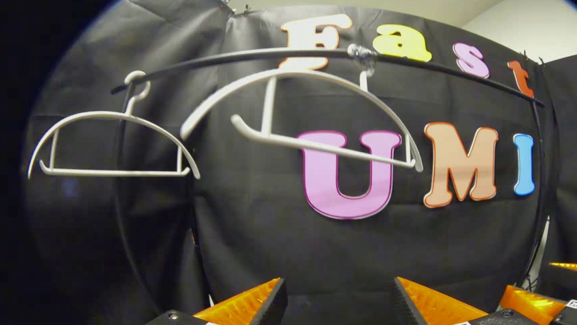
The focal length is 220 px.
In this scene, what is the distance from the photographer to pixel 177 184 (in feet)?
1.906

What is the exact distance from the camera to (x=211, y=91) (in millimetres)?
650

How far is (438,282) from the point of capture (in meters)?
0.482

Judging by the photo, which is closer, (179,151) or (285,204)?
(179,151)

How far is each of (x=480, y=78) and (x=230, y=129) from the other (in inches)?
26.27

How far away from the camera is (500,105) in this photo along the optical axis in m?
0.491

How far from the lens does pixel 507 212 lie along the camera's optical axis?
448mm

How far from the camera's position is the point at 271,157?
0.653 metres

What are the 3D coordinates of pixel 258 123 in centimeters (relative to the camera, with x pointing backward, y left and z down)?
(-67.2, 9.9, -14.0)

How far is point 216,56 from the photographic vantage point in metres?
0.261

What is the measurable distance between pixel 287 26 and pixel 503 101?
3.017 feet

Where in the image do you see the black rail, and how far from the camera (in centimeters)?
[233,59], 26.3 centimeters

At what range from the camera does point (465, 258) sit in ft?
1.536

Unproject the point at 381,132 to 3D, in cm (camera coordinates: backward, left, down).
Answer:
(-57.8, -26.4, -10.3)

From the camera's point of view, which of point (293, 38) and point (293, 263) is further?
point (293, 38)

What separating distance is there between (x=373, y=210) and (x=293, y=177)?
264 mm

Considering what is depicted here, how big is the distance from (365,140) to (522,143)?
0.659 m
